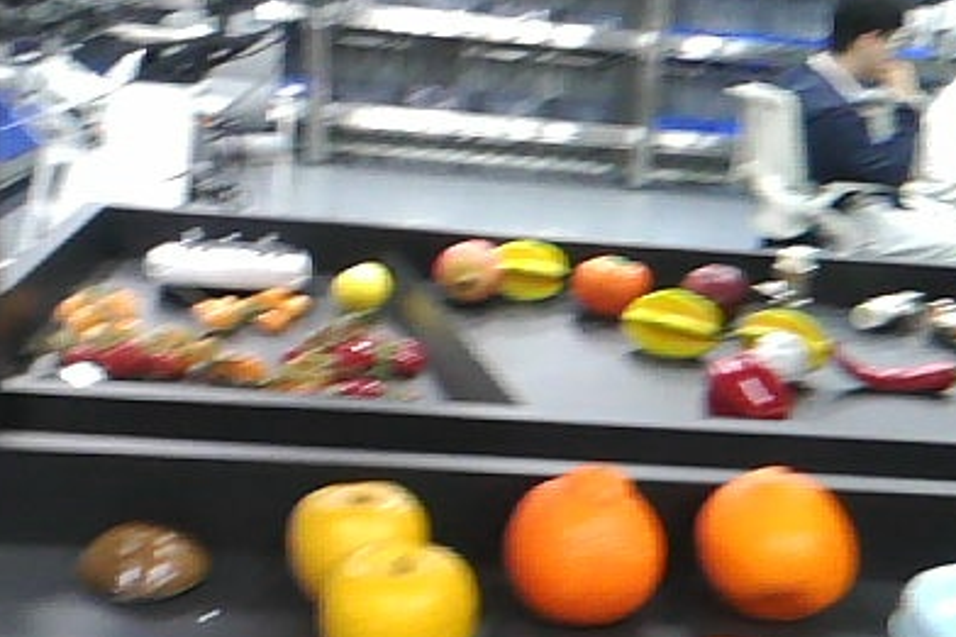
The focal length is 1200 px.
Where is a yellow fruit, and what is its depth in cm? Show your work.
Position in the image: (396, 604)
Edge pixels: (318, 618), (479, 618)
Apparent span = 479 - 318 = 161 px
True span ≈ 8.9 cm
Distance = focal length × true span / apparent span = 1200 × 8.9 / 161 = 66.3 cm
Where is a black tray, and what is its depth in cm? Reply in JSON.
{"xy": [542, 381], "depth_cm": 123.3}
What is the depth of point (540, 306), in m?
1.543
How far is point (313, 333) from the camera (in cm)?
132.4
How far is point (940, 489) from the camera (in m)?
0.850
